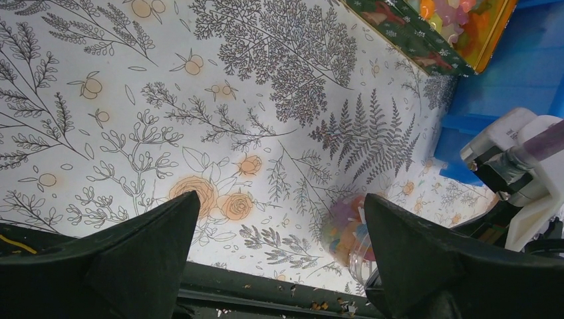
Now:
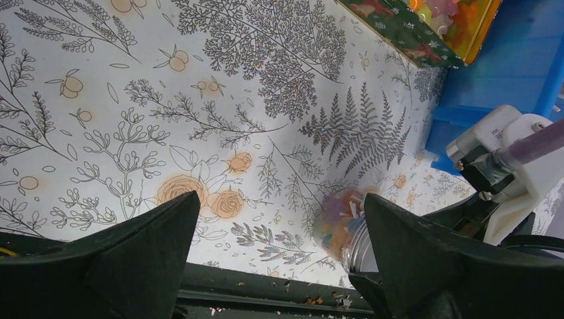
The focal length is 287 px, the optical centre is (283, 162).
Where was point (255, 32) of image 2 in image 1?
[268, 38]
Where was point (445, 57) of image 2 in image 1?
[455, 65]
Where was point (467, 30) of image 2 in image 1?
[478, 39]
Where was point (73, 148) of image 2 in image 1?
[90, 147]
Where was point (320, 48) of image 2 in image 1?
[332, 54]
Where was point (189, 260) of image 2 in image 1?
[195, 260]
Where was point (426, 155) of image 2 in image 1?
[435, 163]
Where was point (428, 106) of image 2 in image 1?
[437, 114]
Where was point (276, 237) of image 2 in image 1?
[283, 241]
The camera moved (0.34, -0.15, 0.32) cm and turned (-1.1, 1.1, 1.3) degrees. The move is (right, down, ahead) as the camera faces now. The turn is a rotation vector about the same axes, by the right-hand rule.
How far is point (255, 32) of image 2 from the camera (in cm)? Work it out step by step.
Same point in image 1: (268, 38)
Lens distortion: small
With the camera's turn undone = (268, 38) rotated by (1.1, -1.1, -1.3) degrees = (259, 32)
Shift in x = 259 − 255 = 4 px, too small to triangulate
Depth ≈ 22.5 cm
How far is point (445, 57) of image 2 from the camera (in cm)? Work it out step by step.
Same point in image 1: (455, 65)
Lens distortion: small
With the camera's turn undone = (455, 65) rotated by (1.1, -1.1, -1.3) degrees = (446, 56)
Shift in x = 446 − 445 = 1 px, too small to triangulate
Depth ≈ 27.6 cm
